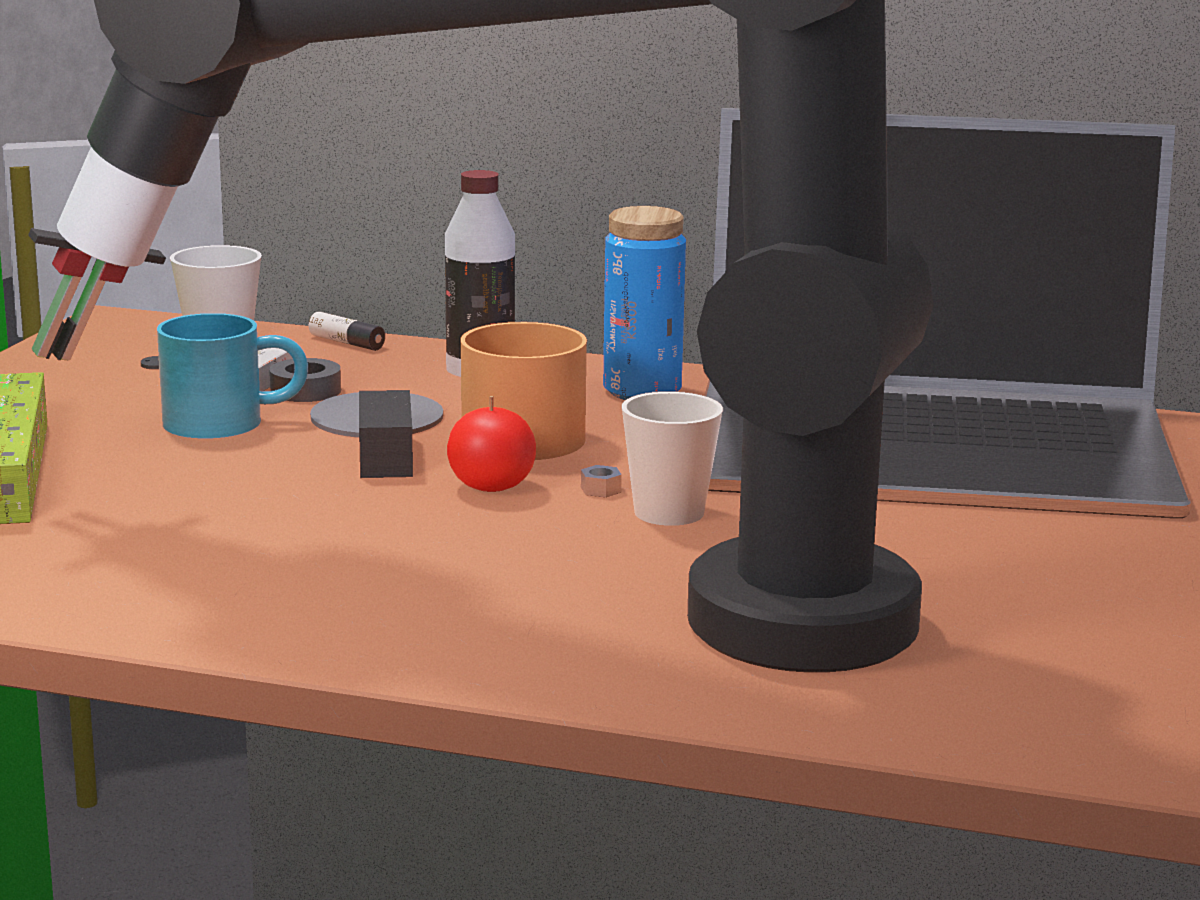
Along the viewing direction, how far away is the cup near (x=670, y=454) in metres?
1.39 m
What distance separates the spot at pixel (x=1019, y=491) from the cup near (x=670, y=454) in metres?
0.25 m
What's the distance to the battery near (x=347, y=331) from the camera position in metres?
1.78 m
